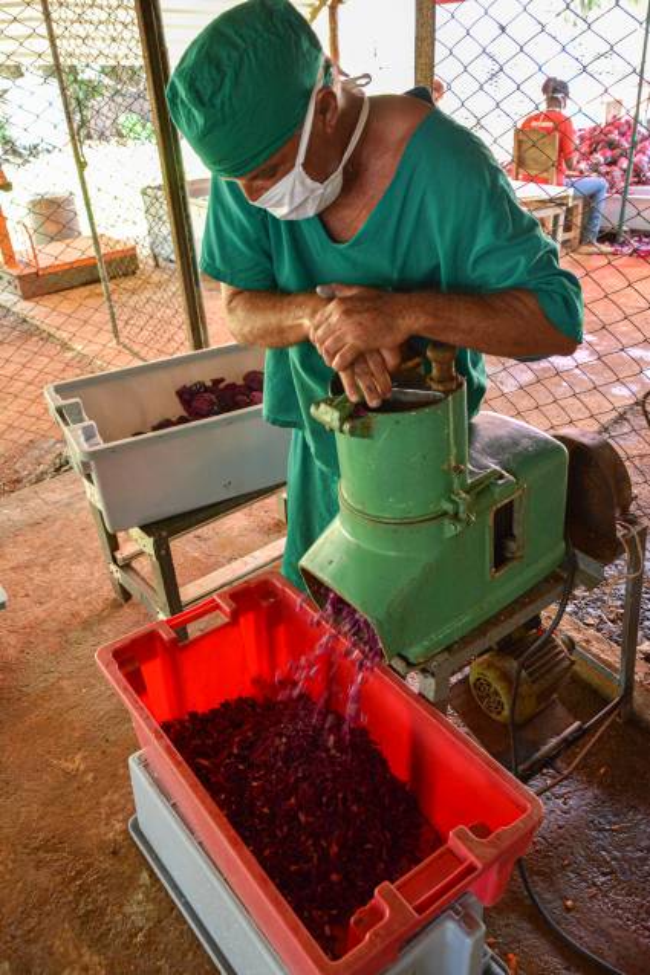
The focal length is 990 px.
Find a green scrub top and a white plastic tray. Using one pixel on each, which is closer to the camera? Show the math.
Green scrub top: pixel (392, 252), depth ≈ 141.1 cm
White plastic tray: pixel (173, 450), depth ≈ 208.6 cm
Compare the depths: 141.1 < 208.6
Closer to the camera: green scrub top
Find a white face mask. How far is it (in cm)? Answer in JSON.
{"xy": [300, 182], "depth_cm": 133.9}
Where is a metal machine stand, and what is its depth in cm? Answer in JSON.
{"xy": [517, 615], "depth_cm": 145.0}
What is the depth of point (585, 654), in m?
2.151
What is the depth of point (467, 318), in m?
1.294
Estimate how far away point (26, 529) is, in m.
2.964
